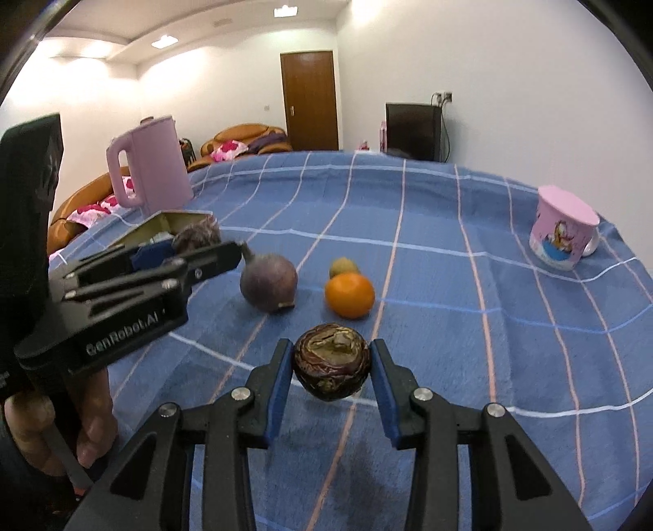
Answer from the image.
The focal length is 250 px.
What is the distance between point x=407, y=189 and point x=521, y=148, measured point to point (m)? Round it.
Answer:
1.00m.
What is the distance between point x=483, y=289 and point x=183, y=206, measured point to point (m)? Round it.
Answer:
0.56m.
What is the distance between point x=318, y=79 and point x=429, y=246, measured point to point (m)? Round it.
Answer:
4.50m.
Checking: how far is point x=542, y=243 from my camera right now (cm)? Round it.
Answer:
24cm.
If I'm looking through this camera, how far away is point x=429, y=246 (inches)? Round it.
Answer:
11in.
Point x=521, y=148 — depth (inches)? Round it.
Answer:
31in.
